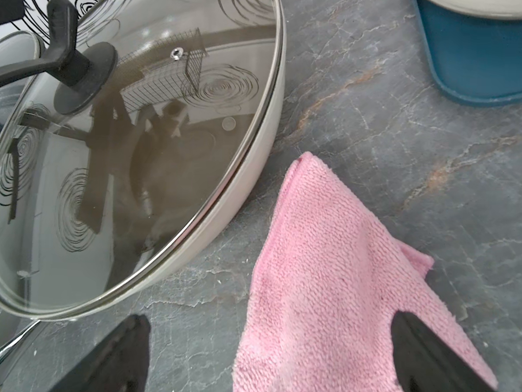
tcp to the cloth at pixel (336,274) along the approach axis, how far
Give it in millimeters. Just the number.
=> 61
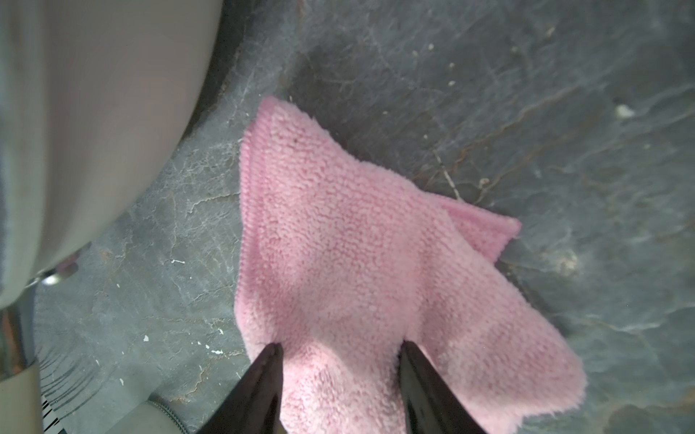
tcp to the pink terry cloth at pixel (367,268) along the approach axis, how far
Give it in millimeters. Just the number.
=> 10
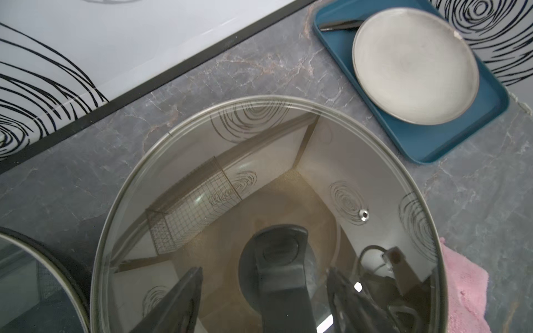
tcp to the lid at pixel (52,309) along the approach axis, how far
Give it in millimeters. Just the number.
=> 66
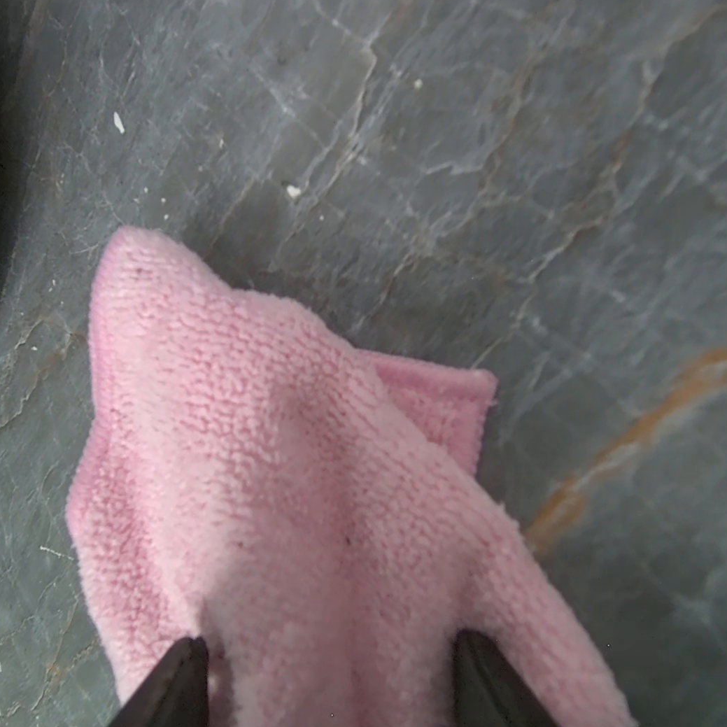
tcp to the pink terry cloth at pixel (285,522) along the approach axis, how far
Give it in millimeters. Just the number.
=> 9
